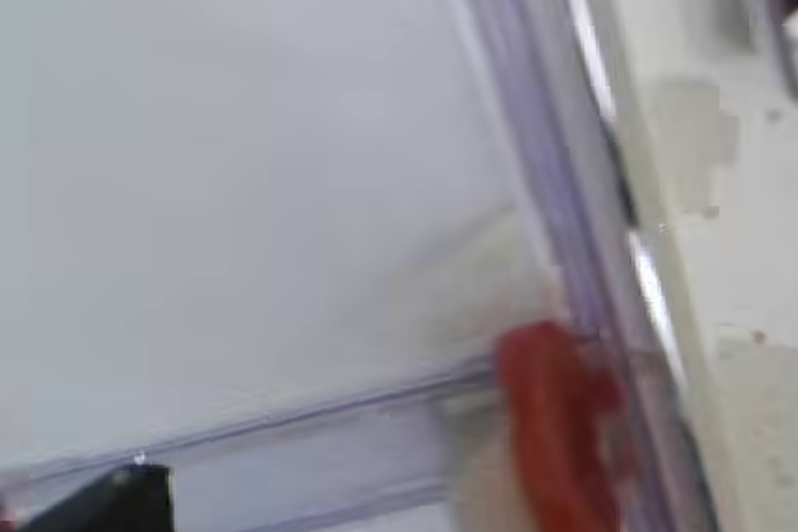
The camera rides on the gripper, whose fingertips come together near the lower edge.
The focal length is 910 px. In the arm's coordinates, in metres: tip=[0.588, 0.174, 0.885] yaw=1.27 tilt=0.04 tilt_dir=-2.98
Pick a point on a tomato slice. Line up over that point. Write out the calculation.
Tomato slice: pixel (557, 398)
Going straight down, the gripper lands at: (519, 358)
Offset right in the picture ≈ 0.007 m
Offset up in the picture ≈ -0.006 m
Picture right, in the arm's axes = (cos(yaw), sin(yaw)) = (cos(1.27), sin(1.27)) = (0.296, 0.955)
Picture up, in the arm's axes = (-sin(yaw), cos(yaw)) = (-0.955, 0.296)
Move = offset right × picture right + offset up × picture up = 0.007 × (0.296, 0.955) + (-0.006) × (-0.955, 0.296) = (0.008, 0.005) m
New position = tip + move = (0.588, 0.174) + (0.008, 0.005) = (0.596, 0.179) m
Distance to move = √(0.008² + 0.005²) = 0.009 m
Already lined up (within 0.02 m)? 0.009 < 0.02, so yes
